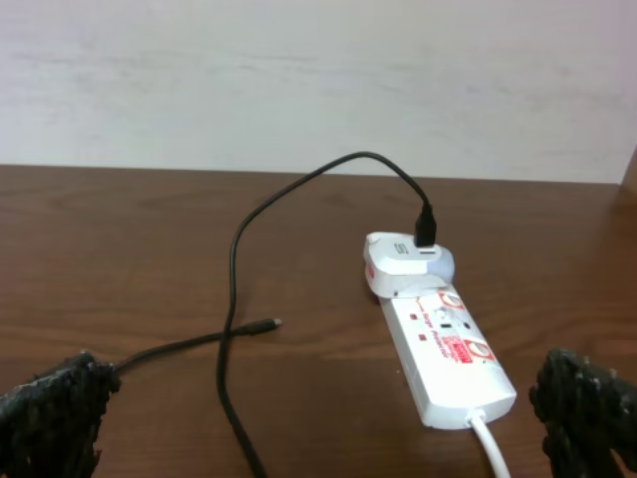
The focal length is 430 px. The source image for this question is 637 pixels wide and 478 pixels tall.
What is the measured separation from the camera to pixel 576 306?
0.398m

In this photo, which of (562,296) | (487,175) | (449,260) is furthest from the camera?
(487,175)

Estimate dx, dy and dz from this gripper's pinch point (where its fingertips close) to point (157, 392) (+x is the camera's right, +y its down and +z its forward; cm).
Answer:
(-10.6, 6.7, 18.9)

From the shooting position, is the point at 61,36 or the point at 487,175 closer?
the point at 61,36

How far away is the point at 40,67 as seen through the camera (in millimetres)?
508

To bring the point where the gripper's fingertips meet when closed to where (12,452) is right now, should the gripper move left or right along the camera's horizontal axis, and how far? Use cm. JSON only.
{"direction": "left", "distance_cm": 4.5}

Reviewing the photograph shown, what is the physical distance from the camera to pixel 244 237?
0.457 meters

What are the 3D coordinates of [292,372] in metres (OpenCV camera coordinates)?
(-0.018, 0.094, 0.304)

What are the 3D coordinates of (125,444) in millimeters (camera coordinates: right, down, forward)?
(-114, 121, 252)

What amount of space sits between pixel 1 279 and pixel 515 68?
638mm

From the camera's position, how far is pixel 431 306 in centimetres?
33.0

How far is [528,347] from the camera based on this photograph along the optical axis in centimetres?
34.4

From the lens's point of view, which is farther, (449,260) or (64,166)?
(64,166)

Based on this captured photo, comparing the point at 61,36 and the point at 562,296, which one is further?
the point at 61,36

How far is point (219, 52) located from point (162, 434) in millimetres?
437

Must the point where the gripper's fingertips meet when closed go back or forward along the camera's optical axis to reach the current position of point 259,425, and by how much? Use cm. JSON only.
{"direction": "forward", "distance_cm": 17.3}

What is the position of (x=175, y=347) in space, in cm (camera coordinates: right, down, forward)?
(-10.5, 8.0, 31.6)

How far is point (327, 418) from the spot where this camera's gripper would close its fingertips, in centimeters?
19.6

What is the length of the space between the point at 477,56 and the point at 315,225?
31.7 cm

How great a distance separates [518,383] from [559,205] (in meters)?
0.371

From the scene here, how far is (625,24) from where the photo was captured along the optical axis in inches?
22.16

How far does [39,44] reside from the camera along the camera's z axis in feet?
1.627

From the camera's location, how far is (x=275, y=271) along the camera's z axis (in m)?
0.409

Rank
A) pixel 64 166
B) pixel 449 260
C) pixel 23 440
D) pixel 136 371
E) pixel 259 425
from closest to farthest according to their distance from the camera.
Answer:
pixel 23 440 → pixel 259 425 → pixel 136 371 → pixel 449 260 → pixel 64 166

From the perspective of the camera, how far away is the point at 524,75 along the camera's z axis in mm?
584

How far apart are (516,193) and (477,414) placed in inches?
17.25

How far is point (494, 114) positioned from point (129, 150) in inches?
19.94
